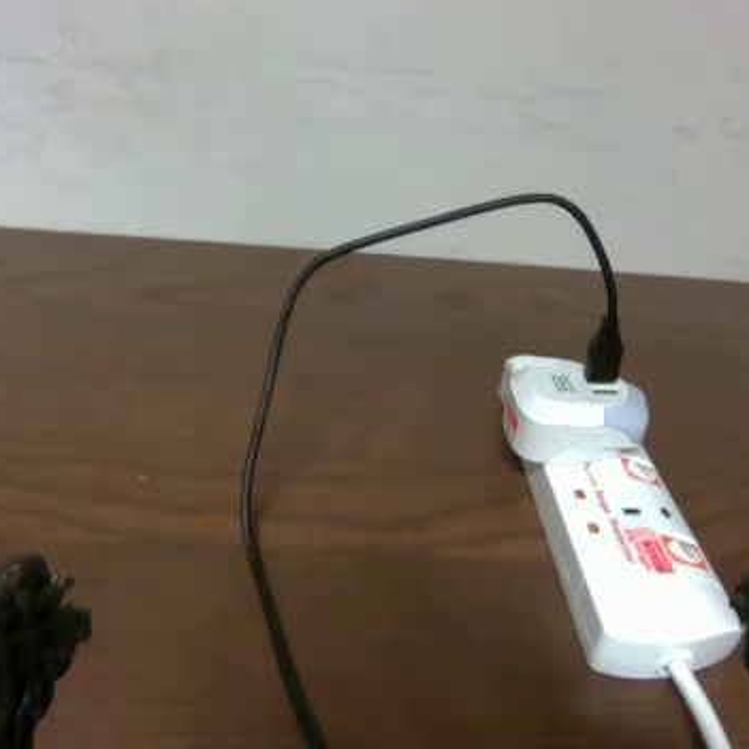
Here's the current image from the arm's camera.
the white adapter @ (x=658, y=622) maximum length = 16 centimetres.
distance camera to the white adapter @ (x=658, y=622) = 27 centimetres.
